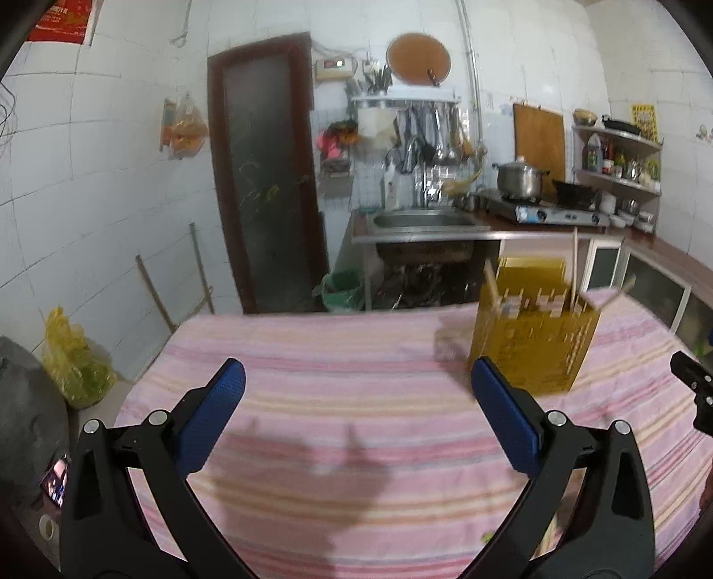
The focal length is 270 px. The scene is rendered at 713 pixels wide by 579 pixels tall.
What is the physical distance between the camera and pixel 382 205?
150.9cm

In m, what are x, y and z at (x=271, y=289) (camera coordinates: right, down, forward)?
(-0.574, 0.041, 1.802)

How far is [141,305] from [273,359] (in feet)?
3.739

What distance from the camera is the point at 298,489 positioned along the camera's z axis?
216 millimetres

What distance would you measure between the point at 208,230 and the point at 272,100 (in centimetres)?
91.8

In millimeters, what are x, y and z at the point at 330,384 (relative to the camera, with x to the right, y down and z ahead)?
(-35, 138, 357)

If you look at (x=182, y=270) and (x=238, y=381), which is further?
(x=182, y=270)

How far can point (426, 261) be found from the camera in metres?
1.152

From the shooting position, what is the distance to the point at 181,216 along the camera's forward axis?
4.730 ft

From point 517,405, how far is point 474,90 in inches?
68.71

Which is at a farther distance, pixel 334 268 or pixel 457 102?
pixel 334 268

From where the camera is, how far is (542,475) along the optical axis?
41 millimetres

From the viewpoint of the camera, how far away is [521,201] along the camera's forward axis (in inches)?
43.51

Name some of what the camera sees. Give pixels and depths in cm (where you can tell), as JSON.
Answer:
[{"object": "sink counter", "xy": [424, 227], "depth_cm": 109.6}, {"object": "green bin", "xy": [343, 290]}, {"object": "dark door", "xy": [263, 178], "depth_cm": 148.2}, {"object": "pink striped tablecloth", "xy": [334, 379], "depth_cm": 36.7}, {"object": "gas stove", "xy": [544, 214], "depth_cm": 102.4}, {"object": "yellow slotted utensil holder", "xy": [535, 343], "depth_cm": 25.9}]

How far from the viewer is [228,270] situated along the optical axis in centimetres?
171.2

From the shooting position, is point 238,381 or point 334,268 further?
point 334,268

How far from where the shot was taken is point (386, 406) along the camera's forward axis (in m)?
0.318

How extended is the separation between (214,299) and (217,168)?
91.5 cm
